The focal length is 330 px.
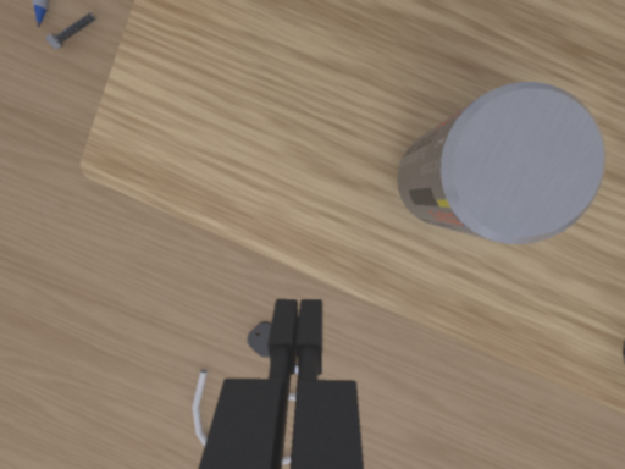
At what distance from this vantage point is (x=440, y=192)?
163mm

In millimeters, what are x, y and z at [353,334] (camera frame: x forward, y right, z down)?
(279, 34, 83)

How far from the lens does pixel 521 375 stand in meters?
0.275

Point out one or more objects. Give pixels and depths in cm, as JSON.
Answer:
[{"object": "can", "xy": [507, 165], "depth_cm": 15.1}, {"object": "bolt", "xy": [70, 31], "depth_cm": 25.7}, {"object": "key", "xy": [260, 340], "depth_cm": 28.0}]

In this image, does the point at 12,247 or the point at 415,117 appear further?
the point at 12,247

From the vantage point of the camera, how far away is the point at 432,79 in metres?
0.252

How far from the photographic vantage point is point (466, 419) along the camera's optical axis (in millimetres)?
282

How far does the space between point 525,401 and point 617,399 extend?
0.233 ft

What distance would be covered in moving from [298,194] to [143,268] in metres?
0.145

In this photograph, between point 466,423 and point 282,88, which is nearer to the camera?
point 282,88

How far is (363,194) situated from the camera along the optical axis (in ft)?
0.867

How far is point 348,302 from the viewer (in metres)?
0.276

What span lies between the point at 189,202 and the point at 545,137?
23.9 cm

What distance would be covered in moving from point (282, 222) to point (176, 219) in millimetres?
89

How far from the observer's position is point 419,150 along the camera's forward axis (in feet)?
0.668

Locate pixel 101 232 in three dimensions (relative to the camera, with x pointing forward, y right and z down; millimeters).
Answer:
(280, -177, -2)

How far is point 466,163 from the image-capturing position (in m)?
0.152

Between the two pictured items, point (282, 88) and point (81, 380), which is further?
point (81, 380)
